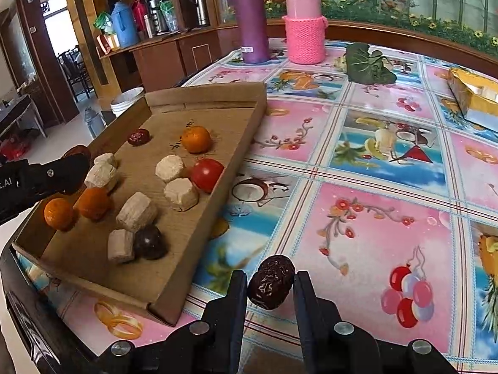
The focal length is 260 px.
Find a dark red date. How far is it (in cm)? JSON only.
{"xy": [272, 288], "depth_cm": 11.2}
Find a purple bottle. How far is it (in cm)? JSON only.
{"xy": [250, 16], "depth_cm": 42.1}
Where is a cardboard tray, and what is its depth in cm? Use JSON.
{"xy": [229, 173], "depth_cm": 21.1}
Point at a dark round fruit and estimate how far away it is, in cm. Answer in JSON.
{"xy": [150, 242], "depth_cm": 17.7}
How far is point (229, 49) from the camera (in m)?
1.317
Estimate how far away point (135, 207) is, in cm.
19.2
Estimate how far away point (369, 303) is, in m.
0.151
